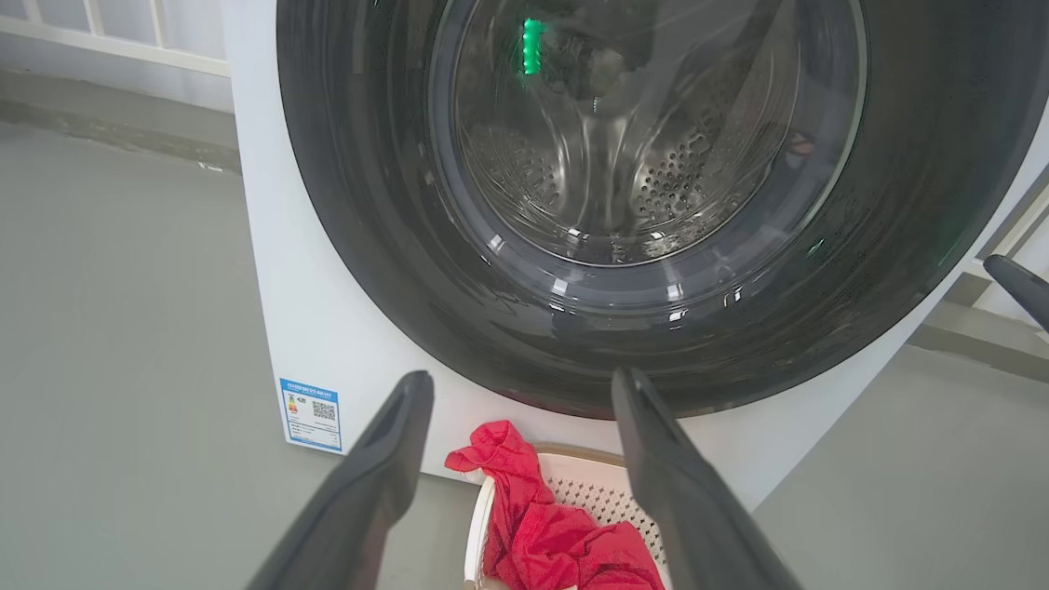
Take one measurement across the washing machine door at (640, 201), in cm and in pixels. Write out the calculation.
Real size: about 48.3 cm
Edge pixels: (312, 201), (1000, 201)
Apparent size = 1000 - 312 = 688 px
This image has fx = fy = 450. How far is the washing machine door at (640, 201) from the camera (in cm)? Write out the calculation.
Depth = focal length * real size / apparent size = 450 * 48.3 / 688 = 31.6 cm
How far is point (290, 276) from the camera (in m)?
0.439
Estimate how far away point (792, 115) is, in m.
0.323
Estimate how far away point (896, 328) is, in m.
0.409
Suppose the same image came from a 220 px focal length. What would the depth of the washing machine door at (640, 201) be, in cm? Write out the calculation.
Depth = focal length * real size / apparent size = 220 * 48.3 / 688 = 15.4 cm
